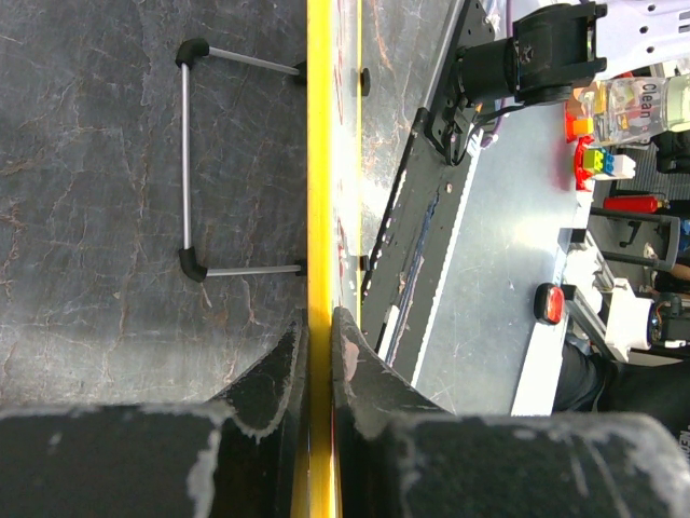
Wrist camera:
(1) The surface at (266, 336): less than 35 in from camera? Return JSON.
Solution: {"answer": true}
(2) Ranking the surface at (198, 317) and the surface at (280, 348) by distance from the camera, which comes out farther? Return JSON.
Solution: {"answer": "surface at (198, 317)"}
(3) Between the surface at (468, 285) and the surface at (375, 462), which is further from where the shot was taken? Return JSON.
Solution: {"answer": "surface at (468, 285)"}
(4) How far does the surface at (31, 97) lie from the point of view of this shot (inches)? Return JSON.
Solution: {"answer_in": 9.3}
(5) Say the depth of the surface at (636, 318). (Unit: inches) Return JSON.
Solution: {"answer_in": 41.4}
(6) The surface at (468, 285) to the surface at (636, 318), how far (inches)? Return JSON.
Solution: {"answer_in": 26.5}
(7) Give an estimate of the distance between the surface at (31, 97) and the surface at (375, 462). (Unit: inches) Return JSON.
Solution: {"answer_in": 11.1}
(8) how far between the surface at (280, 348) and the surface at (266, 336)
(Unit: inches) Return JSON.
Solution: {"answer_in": 10.2}
